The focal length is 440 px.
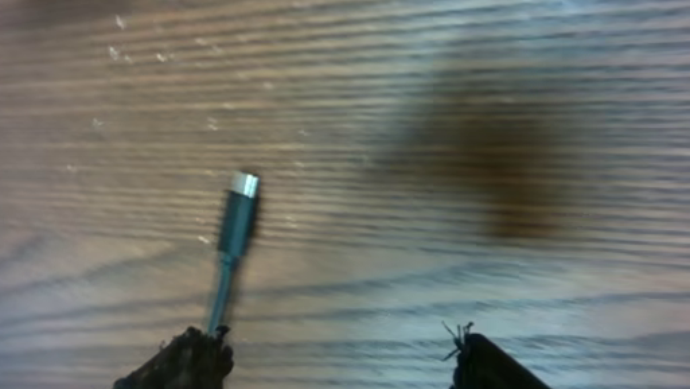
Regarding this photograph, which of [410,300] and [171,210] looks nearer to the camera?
[410,300]

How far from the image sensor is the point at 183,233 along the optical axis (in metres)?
0.163

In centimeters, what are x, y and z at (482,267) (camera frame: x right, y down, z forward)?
(4.1, 2.2, 13.1)

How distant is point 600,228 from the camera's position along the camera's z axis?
0.118 m

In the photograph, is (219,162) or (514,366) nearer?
(514,366)

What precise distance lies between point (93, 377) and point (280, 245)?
0.124 meters

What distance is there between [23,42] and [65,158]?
4.6 centimetres

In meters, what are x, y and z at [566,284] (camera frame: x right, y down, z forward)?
(0.063, 0.026, 0.124)

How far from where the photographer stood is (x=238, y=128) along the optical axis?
0.477 feet

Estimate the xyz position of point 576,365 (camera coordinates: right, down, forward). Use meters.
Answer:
(0.069, 0.051, 0.128)

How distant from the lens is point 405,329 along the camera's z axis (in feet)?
0.470

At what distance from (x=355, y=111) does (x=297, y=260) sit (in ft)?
0.179

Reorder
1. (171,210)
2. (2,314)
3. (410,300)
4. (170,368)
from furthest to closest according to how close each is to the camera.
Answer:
(2,314), (171,210), (410,300), (170,368)

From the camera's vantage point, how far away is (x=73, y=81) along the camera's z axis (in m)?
0.163

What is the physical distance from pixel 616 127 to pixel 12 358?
27.4cm

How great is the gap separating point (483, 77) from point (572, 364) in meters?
0.088

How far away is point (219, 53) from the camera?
0.464ft

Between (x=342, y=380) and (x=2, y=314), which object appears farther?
(x=2, y=314)

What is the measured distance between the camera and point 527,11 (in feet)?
0.367

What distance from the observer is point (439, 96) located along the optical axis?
0.405ft

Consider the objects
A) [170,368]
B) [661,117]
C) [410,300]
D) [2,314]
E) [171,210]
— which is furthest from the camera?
[2,314]

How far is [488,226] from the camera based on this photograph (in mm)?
127

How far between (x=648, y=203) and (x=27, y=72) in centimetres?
21.7
